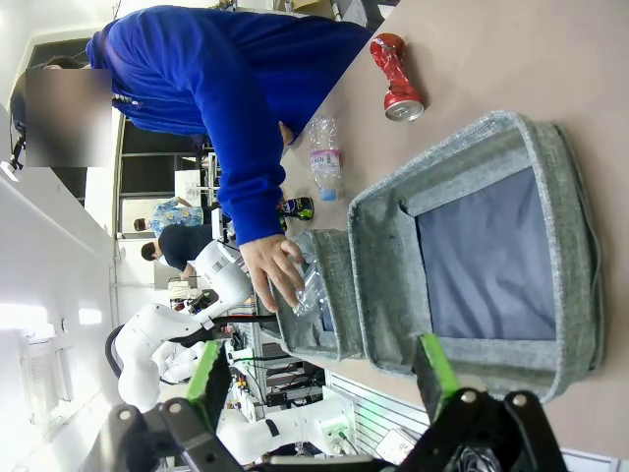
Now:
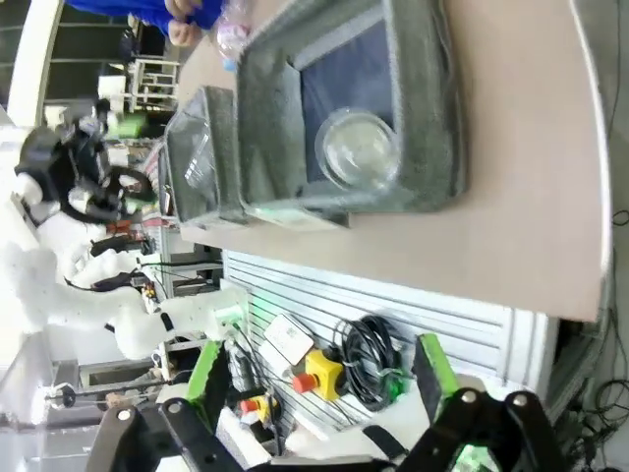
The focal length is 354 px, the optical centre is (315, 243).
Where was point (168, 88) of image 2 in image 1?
hidden
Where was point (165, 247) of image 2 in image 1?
[257, 342]
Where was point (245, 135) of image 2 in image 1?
[366, 292]
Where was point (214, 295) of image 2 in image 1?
[319, 406]
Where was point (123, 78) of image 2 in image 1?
[197, 171]
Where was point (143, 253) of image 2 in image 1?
[234, 346]
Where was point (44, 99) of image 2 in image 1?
[119, 193]
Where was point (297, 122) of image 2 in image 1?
[416, 270]
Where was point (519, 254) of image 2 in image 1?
out of view
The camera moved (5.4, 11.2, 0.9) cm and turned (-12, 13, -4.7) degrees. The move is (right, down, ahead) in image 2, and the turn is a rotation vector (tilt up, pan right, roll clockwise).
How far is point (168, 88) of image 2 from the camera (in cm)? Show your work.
Same point in image 1: hidden, so can't triangulate
Depth by eye: about 422.6 cm
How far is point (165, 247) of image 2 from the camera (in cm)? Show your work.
Same point in image 1: (257, 342)
Lens distortion: too large to triangulate
Depth by eye: about 223.2 cm
